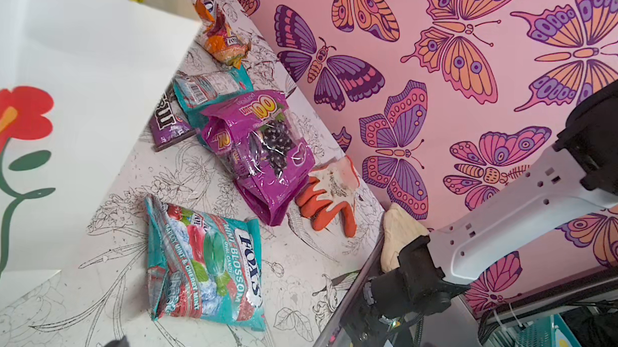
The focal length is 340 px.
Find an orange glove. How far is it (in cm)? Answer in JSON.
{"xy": [327, 197], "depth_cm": 59.9}
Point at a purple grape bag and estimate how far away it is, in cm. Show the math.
Location: (250, 132)
Edges: (231, 99), (296, 194)
Size in pixels = √((296 - 231)² + (194 - 99)²) = 115 px
Actual size ≈ 16.1 cm
Depth = focal length · actual size / size in pixels = 340 · 16.1 / 115 = 47.6 cm
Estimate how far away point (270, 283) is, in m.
0.45
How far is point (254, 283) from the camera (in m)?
0.39
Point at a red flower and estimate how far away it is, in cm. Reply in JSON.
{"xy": [12, 116], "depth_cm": 12.8}
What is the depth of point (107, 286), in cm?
31.8
